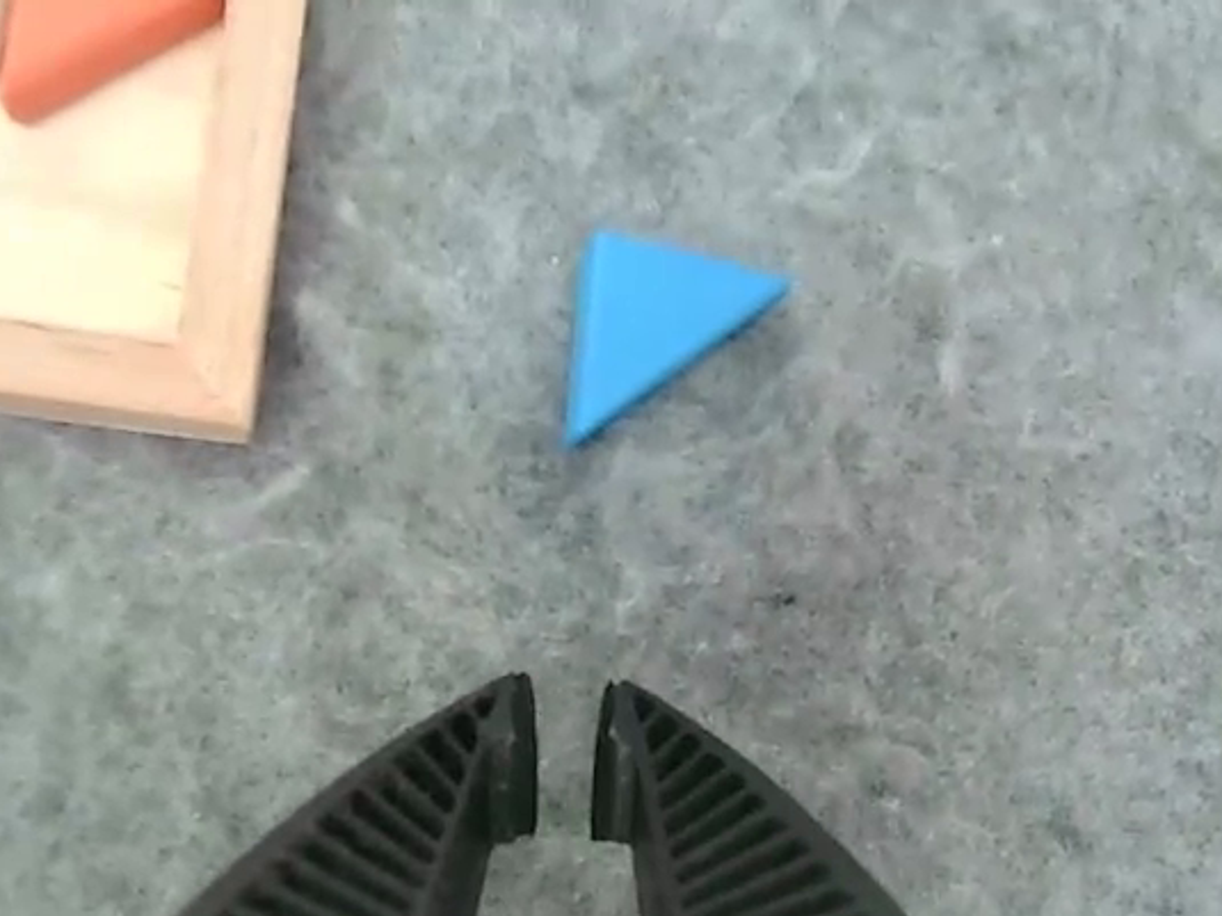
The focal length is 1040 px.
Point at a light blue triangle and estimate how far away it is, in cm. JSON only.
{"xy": [652, 320], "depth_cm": 16.8}
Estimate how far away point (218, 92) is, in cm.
15.6
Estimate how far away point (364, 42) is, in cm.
16.8
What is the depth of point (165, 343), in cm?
14.7
